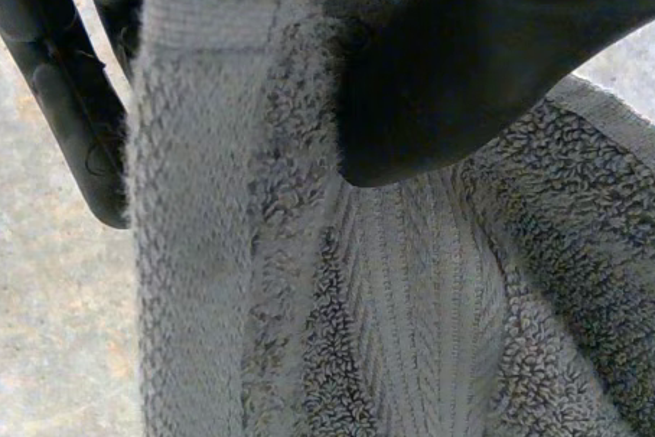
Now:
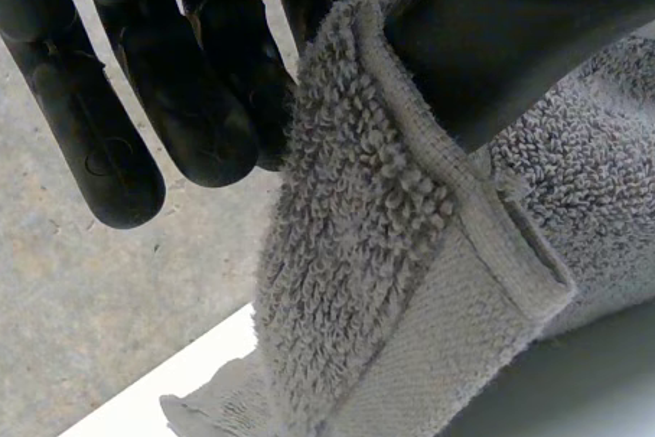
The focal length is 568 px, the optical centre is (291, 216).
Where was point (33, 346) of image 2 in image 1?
[106, 436]
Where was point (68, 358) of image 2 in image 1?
out of view
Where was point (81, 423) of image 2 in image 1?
out of view
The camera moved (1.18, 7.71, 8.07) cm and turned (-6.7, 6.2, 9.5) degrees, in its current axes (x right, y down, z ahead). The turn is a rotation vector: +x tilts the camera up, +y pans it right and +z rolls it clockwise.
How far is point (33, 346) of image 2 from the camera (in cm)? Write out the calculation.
In image 1: (106, 436)
Lens distortion: small
Corrected for the turn = (106, 436) rotated by (6.7, -6.2, -9.5) degrees = (79, 402)
Disparity in y = 402 - 346 = 56 px
Pixels from centre = 402 - 216 = 186 px
Depth = (focal length * move down - pixels from centre * move ahead) / disparity = (568 * 7.71 - 186 * 8.07) / 56 = (4379.28 - 1501.02) / 56 = 2878.26 / 56 = 51.4 cm
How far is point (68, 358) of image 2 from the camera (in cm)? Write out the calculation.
In image 1: out of view, so can't triangulate
Depth ≈ 52.7 cm
